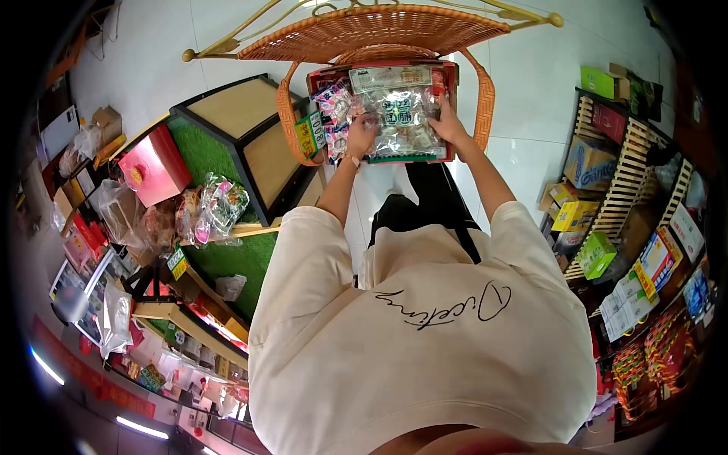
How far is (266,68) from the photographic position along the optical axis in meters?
1.07

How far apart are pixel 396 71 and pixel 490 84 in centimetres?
23.8

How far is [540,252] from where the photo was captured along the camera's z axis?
25.1cm

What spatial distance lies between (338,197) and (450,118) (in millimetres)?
320

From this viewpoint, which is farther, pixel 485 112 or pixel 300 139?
pixel 300 139

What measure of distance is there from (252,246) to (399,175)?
87.7 centimetres

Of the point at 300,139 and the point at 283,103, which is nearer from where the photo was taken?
the point at 283,103

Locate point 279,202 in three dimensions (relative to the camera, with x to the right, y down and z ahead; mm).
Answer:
(-345, -100, 839)

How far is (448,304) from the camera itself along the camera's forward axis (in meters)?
0.25

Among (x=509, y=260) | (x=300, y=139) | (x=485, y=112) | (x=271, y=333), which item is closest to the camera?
(x=271, y=333)

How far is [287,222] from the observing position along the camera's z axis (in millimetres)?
347

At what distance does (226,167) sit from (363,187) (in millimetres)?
843

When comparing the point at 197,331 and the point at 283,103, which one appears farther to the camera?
the point at 197,331

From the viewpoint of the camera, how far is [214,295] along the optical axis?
3.402 feet

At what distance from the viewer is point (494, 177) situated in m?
0.37

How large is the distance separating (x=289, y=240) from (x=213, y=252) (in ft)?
2.63

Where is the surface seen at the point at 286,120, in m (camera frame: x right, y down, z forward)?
(-0.212, -0.279, 0.525)

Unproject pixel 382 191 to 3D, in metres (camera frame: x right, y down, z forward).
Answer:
(0.079, -0.221, 1.370)

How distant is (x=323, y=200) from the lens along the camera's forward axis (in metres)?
0.43

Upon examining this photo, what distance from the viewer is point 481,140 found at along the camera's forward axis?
0.52m

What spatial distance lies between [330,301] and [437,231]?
37.2 cm

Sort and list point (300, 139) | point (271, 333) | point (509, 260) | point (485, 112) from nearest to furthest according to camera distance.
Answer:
point (271, 333), point (509, 260), point (485, 112), point (300, 139)

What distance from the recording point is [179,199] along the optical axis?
74.7 cm
